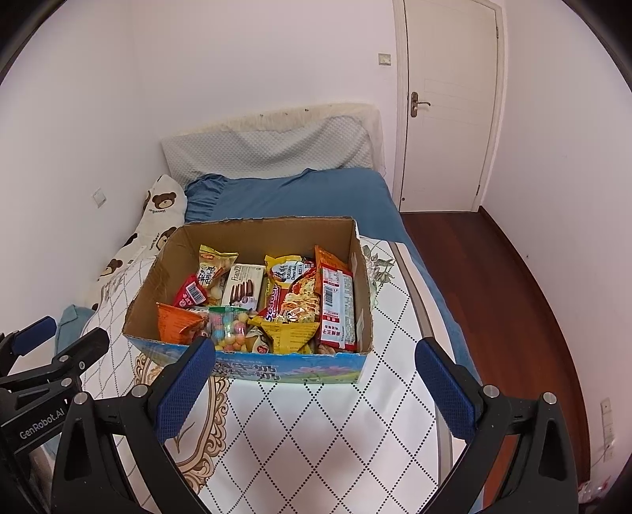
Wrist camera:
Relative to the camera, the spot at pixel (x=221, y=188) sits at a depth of 142.6 cm.
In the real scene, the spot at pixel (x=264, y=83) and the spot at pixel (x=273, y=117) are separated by 23.9 cm, point to point.
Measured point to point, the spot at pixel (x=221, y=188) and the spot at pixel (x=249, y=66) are 80.8 cm apart.
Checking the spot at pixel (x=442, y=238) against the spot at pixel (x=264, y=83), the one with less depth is the spot at pixel (x=264, y=83).
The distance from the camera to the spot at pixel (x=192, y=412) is 28.4 cm.
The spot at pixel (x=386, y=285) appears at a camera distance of 41.7 cm.
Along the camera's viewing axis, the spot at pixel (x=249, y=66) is 103.4 cm out.
